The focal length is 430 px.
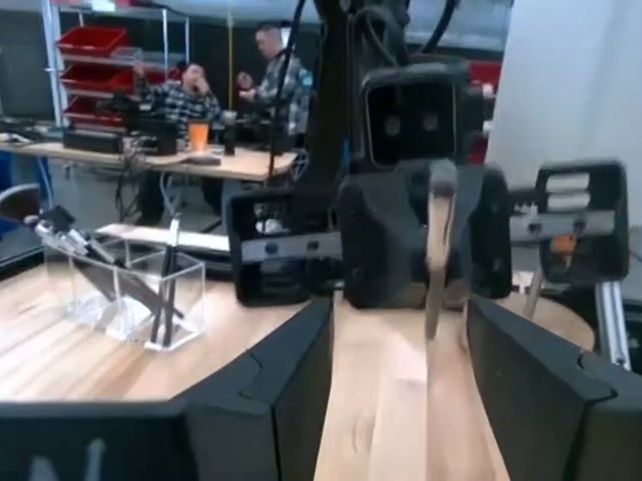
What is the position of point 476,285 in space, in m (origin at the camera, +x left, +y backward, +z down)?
(-0.064, -0.171, 0.018)

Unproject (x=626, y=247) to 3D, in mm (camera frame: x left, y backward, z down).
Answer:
(-130, -172, 3)

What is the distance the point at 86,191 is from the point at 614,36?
14.145ft

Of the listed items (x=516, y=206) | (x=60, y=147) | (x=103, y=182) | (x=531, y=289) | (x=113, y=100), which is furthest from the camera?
(x=103, y=182)

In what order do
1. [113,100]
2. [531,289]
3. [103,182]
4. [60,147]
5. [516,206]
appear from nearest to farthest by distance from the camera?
[516,206]
[531,289]
[60,147]
[113,100]
[103,182]

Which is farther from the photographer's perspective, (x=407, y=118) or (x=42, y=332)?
(x=42, y=332)

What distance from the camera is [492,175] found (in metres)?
0.17

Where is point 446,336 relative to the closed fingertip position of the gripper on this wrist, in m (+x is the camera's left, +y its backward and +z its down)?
(-0.125, -0.383, 0.091)

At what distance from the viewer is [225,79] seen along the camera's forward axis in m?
4.25

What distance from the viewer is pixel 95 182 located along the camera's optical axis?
13.734 ft

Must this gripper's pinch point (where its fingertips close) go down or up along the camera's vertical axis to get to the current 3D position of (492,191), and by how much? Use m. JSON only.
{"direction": "up", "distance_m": 0.040}

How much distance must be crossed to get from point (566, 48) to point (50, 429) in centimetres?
39.0

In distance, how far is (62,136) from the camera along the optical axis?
215.5cm

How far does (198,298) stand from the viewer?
1.559ft

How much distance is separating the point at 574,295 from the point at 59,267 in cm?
57.6

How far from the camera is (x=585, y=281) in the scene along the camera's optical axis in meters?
0.18

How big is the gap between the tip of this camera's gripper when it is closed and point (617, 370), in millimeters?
52

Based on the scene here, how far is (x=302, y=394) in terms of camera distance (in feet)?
0.25

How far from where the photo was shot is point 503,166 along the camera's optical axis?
384 millimetres

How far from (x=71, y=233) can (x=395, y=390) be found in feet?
1.18

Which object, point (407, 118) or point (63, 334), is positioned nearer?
point (407, 118)

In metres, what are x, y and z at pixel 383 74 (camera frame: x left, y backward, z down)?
(-0.029, -0.199, -0.077)

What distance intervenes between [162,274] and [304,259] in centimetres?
31.0

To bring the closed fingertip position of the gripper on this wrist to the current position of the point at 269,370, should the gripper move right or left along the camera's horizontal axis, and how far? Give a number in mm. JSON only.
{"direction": "left", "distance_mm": 29}

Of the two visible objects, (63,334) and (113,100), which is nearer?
(63,334)

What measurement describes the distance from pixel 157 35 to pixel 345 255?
15.588ft

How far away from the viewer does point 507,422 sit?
8.0cm
